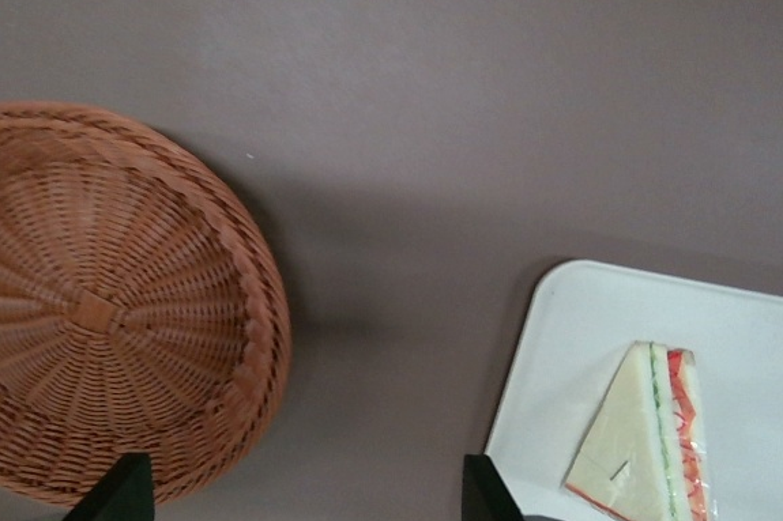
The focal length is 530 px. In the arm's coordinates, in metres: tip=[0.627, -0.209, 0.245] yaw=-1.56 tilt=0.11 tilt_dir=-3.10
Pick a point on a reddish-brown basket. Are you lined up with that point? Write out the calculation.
Reddish-brown basket: pixel (75, 299)
Going straight down, the gripper lands at: (331, 272)
Offset right in the image ≈ -0.192 m
Offset up in the image ≈ -0.017 m
Image right, in the arm's axes = (cos(yaw), sin(yaw)) = (cos(-1.56), sin(-1.56)) = (0.011, -1.000)
Image up, in the arm's axes = (-sin(yaw), cos(yaw)) = (1.000, 0.011)
Move = offset right × image right + offset up × image up = -0.192 × (0.011, -1.000) + (-0.017) × (1.000, 0.011) = (-0.019, 0.192) m
New position = tip + move = (0.627, -0.209) + (-0.019, 0.192) = (0.608, -0.017) m
Distance to move = √((-0.019)² + 0.192²) = 0.193 m
Lined up (within 0.02 m)? 0.193 ≥ 0.02, so no
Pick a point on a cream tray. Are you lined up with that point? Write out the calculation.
Cream tray: pixel (730, 327)
Going straight down, the gripper lands at: (331, 272)
Offset right in the image ≈ 0.314 m
Offset up in the image ≈ -0.046 m
Image right, in the arm's axes = (cos(yaw), sin(yaw)) = (cos(-1.56), sin(-1.56)) = (0.011, -1.000)
Image up, in the arm's axes = (-sin(yaw), cos(yaw)) = (1.000, 0.011)
Move = offset right × image right + offset up × image up = 0.314 × (0.011, -1.000) + (-0.046) × (1.000, 0.011) = (-0.043, -0.315) m
New position = tip + move = (0.627, -0.209) + (-0.043, -0.315) = (0.584, -0.524) m
Distance to move = √((-0.043)² + (-0.315)²) = 0.318 m
Lined up (within 0.02 m)? 0.318 ≥ 0.02, so no
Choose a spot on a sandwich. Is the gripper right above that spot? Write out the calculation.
Sandwich: pixel (647, 442)
Going straight down, the gripper lands at: (331, 272)
Offset right in the image ≈ 0.227 m
Offset up in the image ≈ -0.114 m
Image right, in the arm's axes = (cos(yaw), sin(yaw)) = (cos(-1.56), sin(-1.56)) = (0.011, -1.000)
Image up, in the arm's axes = (-sin(yaw), cos(yaw)) = (1.000, 0.011)
Move = offset right × image right + offset up × image up = 0.227 × (0.011, -1.000) + (-0.114) × (1.000, 0.011) = (-0.112, -0.228) m
New position = tip + move = (0.627, -0.209) + (-0.112, -0.228) = (0.515, -0.437) m
Distance to move = √((-0.112)² + (-0.228)²) = 0.254 m
Lined up (within 0.02 m)? 0.254 ≥ 0.02, so no
